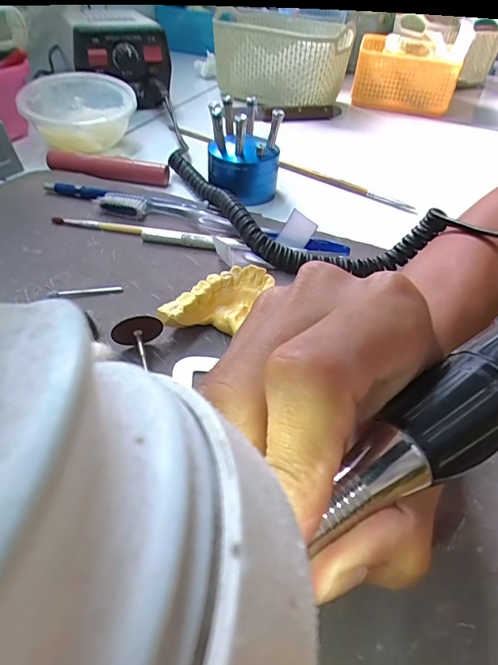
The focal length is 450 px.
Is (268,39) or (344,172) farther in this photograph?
(344,172)

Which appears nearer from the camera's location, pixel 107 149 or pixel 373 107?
pixel 107 149

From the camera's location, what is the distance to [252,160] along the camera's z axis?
34.4cm

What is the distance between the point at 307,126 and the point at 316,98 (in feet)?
0.12

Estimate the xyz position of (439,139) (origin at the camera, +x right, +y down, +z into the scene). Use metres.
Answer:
(0.236, -0.239, 0.551)

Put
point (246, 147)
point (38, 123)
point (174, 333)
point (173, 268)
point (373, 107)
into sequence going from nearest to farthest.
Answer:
point (174, 333) < point (173, 268) < point (246, 147) < point (38, 123) < point (373, 107)

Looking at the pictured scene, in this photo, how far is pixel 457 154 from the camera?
0.58 m

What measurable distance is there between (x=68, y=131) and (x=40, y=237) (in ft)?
0.44

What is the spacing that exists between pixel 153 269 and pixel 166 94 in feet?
0.97

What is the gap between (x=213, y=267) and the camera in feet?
0.98

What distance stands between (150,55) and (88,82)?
0.324ft

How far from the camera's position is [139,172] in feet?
1.24

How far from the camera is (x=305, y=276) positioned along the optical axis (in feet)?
0.44

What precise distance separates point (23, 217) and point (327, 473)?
12.61 inches

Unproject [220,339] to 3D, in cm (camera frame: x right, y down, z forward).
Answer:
(-1.5, 0.4, 24.5)

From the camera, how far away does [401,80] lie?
531mm

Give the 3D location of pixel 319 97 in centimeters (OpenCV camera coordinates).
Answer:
(8.3, -27.9, 52.9)

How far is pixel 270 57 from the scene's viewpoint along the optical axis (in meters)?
0.51

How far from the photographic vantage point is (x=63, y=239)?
1.016 ft

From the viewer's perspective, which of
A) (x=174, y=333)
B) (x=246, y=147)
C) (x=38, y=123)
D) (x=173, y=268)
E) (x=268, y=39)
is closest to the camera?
(x=174, y=333)

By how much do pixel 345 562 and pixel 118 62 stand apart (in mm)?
539

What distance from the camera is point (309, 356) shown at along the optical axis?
9.3 centimetres

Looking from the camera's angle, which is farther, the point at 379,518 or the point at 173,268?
the point at 173,268
